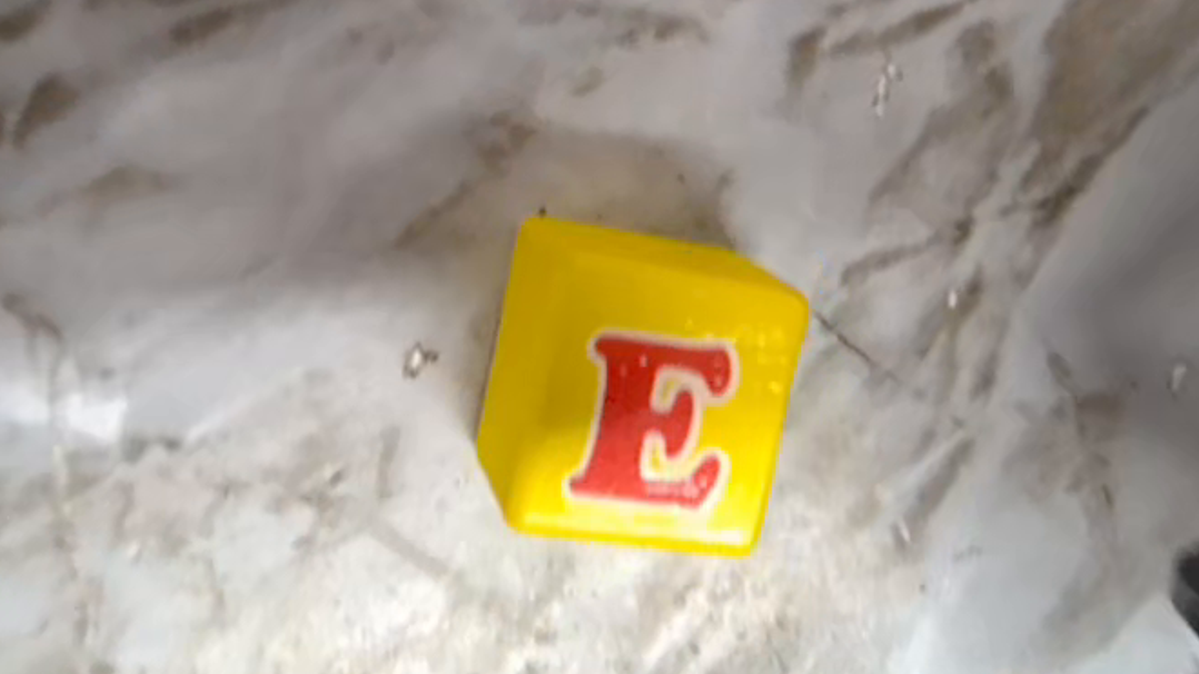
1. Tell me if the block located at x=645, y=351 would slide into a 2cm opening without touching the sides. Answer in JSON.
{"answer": false}
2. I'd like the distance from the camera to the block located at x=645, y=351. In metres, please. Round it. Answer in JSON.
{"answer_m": 0.13}
